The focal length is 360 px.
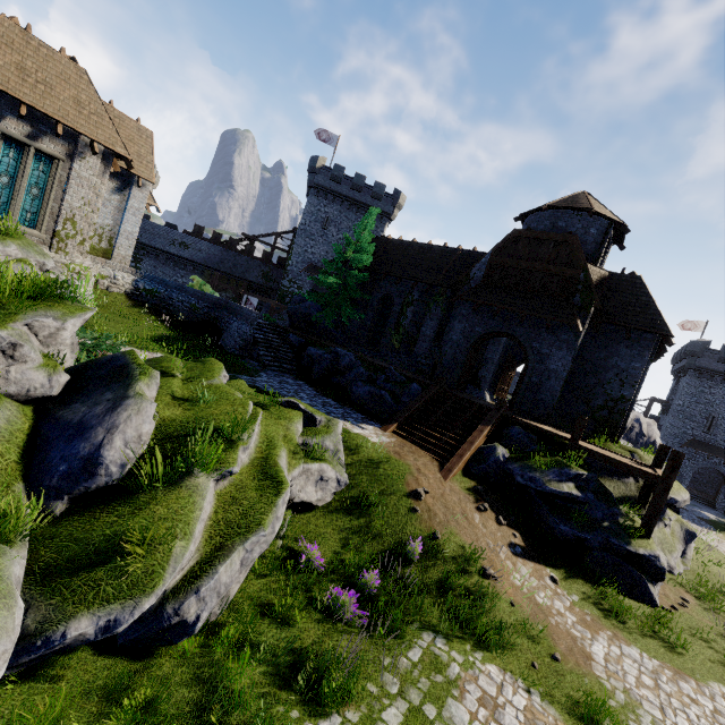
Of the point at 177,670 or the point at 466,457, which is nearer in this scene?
the point at 177,670

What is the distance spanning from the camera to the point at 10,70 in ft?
48.8

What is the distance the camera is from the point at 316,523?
932cm

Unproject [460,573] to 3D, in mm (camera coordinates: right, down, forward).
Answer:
(2420, 5218, 8953)

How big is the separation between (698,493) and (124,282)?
199ft

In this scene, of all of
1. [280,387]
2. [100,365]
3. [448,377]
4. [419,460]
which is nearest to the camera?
[100,365]

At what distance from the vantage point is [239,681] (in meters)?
5.32

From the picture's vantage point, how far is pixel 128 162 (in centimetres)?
1833

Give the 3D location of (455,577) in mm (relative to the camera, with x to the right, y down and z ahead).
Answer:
(2349, 5394, 9109)

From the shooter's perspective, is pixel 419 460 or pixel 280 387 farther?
pixel 280 387

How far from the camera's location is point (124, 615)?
4699mm

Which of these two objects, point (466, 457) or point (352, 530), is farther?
point (466, 457)

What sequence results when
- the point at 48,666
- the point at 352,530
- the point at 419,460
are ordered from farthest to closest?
the point at 419,460, the point at 352,530, the point at 48,666

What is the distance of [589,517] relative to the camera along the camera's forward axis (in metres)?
12.7

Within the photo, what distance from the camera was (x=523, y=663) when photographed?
756cm

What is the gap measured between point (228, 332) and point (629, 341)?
21063mm

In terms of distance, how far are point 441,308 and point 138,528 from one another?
2105cm

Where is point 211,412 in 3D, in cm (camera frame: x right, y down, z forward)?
(-349, 116, 836)

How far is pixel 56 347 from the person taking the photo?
23.6 feet

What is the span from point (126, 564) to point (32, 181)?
19.5 meters

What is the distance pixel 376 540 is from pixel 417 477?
9.25 ft

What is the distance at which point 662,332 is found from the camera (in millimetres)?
17141

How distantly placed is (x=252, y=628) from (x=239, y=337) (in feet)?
51.5
